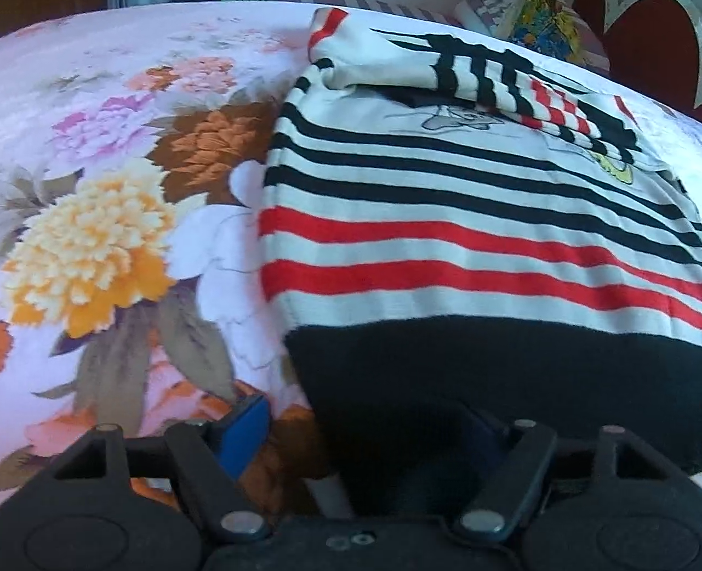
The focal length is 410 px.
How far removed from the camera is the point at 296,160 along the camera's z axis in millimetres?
230

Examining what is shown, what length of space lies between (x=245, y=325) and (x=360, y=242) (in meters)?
0.071

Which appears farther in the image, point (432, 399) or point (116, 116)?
point (116, 116)

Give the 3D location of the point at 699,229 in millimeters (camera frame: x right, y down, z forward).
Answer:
(353, -63, 299)

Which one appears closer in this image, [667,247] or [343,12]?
[667,247]

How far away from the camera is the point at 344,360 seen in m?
0.158

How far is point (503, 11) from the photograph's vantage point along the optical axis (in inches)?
49.03

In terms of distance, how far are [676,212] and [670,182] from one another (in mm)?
73

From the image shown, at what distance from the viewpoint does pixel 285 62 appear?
35.2cm

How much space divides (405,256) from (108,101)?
0.279 meters

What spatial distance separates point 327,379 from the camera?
152 millimetres

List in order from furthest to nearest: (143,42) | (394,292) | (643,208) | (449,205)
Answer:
(143,42) → (643,208) → (449,205) → (394,292)

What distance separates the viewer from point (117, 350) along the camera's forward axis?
0.148 meters

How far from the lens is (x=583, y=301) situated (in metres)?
0.202

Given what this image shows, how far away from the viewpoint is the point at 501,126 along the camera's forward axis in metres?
0.317

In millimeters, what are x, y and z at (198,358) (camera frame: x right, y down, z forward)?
(-61, 28, 152)

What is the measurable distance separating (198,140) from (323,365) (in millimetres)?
181

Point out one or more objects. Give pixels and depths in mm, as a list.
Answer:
- striped sweater (484, 243): 218 mm
- bed (101, 166): 218 mm
